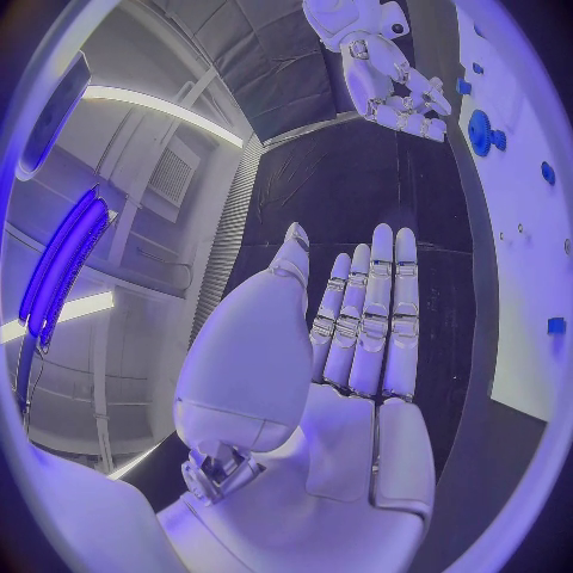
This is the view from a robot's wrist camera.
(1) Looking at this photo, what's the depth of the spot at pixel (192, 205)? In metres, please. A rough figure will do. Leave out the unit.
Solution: 1.8
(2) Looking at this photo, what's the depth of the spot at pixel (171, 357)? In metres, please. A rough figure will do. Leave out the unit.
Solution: 1.6
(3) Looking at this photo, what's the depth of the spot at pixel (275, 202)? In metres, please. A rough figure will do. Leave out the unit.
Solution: 1.1
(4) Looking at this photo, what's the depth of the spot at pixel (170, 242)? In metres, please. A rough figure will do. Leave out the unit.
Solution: 1.8
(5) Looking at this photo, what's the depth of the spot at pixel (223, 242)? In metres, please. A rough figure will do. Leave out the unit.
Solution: 1.4
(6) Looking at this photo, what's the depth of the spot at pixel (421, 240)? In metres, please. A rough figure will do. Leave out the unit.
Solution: 0.5
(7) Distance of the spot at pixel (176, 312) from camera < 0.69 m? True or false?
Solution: false
